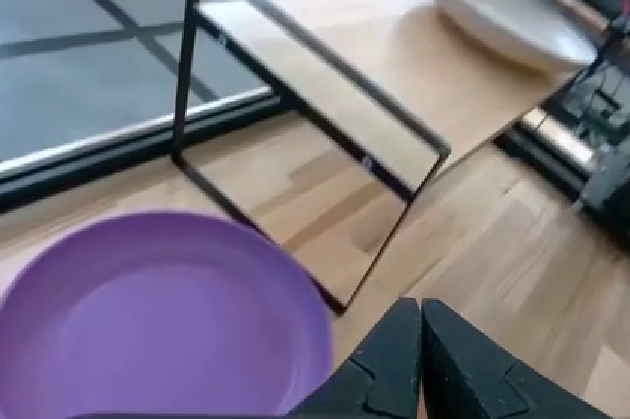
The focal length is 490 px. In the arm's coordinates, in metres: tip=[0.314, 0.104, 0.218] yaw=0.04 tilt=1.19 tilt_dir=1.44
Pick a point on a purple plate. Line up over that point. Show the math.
Purple plate: at (160, 321)
Going straight down, the gripper lands: below the image
Gap right in the image ~ -0.077 m
Gap up in the image ~ 0.129 m
Image right, in the arm's axes = (cos(yaw), sin(yaw)) = (cos(0.04), sin(0.04)) = (0.999, 0.040)
Image up, in the arm's axes = (-sin(yaw), cos(yaw)) = (-0.040, 0.999)
Move = gap right * image right + gap up * image up = -0.077 * (0.999, 0.040) + 0.129 * (-0.040, 0.999) = (-0.082, 0.126) m
Target = tip + move = (0.314, 0.104) + (-0.082, 0.126) = (0.232, 0.230) m
Length of the move = sqrt((-0.082)**2 + 0.126**2) = 0.150 m
Lined up before moving (within 0.02 m)? 0.150 >= 0.02, so no
